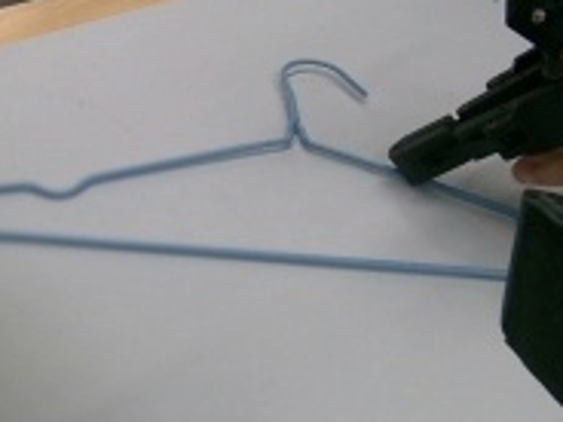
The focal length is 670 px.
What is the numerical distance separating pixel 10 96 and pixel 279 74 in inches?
7.51

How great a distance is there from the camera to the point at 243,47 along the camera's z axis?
1.663 ft

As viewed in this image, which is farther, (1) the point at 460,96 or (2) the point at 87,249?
(1) the point at 460,96

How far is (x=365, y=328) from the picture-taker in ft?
1.060

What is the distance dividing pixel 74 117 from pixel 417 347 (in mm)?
241

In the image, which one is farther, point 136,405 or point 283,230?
point 283,230

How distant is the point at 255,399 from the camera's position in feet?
0.928

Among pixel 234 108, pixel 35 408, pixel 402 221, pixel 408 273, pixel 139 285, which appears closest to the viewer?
pixel 35 408

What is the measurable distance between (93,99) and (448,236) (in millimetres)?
233

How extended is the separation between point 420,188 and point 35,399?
252 mm

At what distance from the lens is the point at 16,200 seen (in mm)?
341

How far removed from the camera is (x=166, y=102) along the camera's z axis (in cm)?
43.4

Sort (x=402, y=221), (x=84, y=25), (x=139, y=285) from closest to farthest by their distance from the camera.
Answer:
1. (x=139, y=285)
2. (x=402, y=221)
3. (x=84, y=25)

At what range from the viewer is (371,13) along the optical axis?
58.5 cm

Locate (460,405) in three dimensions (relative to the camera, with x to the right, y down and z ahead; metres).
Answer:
(0.073, 0.082, 0.302)

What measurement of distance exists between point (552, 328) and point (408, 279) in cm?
25.9

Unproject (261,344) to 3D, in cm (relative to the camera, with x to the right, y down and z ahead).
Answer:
(-1.0, 6.0, 30.5)

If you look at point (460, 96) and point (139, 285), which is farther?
point (460, 96)

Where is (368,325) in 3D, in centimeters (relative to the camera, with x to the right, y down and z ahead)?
(3.9, 5.3, 32.4)

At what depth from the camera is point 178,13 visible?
0.535 m

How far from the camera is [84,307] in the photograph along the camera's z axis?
298 mm

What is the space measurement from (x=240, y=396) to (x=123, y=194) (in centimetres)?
13.6

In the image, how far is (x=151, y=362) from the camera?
0.935ft
